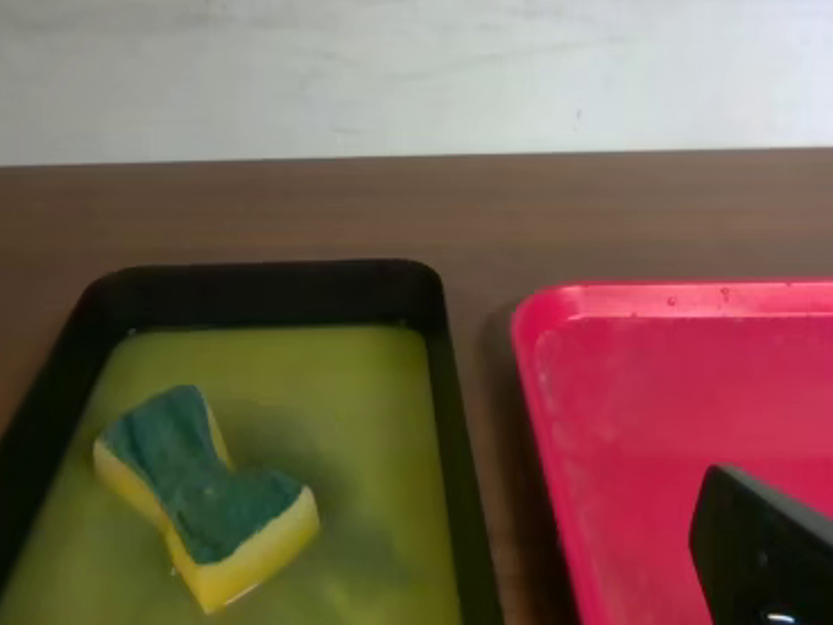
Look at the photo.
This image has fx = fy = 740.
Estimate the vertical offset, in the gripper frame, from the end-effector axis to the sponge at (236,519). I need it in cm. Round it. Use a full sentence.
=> The up/down offset of the sponge at (236,519) from the tool axis, in the end effector's frame, is 13 centimetres down.
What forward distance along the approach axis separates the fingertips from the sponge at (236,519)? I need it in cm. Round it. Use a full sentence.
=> The along-axis distance from the fingertips to the sponge at (236,519) works out to 12 centimetres.
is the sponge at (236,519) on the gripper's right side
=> No.
